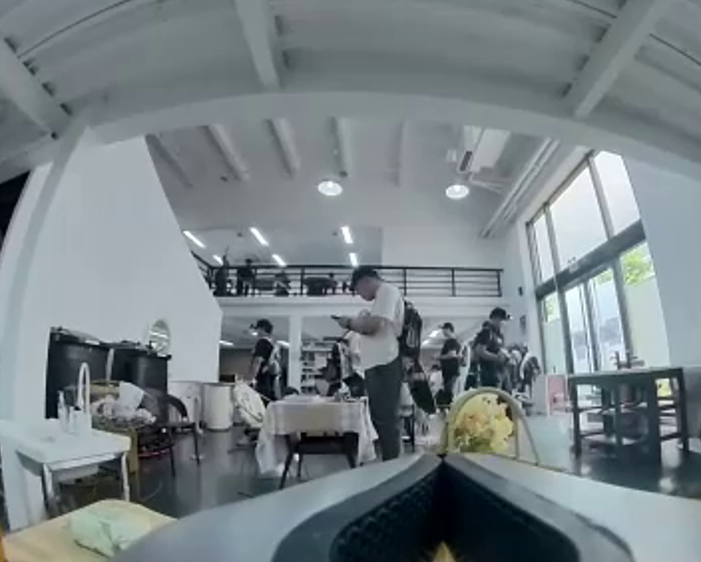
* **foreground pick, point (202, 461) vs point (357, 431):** point (357, 431)
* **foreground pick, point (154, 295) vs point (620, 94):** point (620, 94)
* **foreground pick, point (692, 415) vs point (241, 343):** point (692, 415)
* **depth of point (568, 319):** 4.47 metres
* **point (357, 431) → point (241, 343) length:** 5.21 metres
